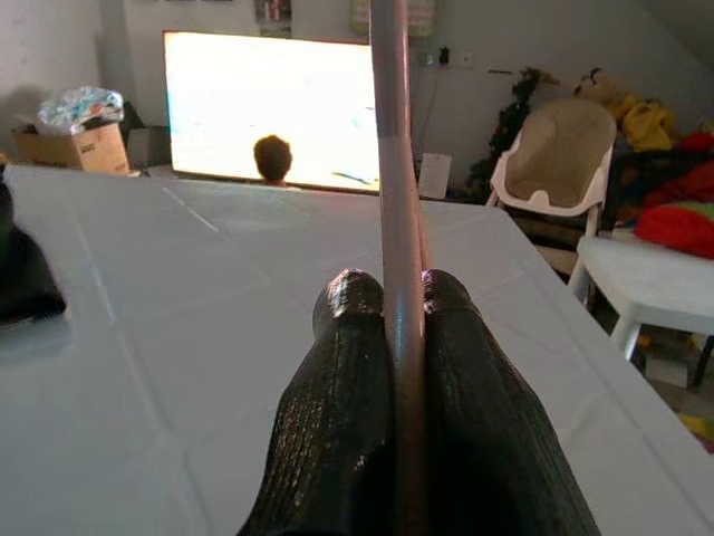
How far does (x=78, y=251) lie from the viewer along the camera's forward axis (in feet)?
1.604

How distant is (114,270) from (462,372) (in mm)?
463

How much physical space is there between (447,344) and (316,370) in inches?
0.80

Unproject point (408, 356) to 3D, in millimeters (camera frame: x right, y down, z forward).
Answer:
(8, 15, 71)

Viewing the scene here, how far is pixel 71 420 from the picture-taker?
267 millimetres

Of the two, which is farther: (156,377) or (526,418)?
(156,377)

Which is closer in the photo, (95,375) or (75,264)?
(95,375)

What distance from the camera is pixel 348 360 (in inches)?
2.59

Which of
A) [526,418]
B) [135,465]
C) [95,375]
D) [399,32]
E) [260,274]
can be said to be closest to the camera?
[526,418]

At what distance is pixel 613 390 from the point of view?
36.9 centimetres

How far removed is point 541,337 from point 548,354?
2.7 centimetres

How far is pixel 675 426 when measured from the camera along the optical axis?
1.114ft

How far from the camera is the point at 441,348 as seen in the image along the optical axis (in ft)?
0.227

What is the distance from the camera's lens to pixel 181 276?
0.445 metres

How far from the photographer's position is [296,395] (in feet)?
0.210

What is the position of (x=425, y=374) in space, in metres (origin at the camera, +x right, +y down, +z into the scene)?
(0.011, 0.018, 0.071)

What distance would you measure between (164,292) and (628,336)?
0.992m
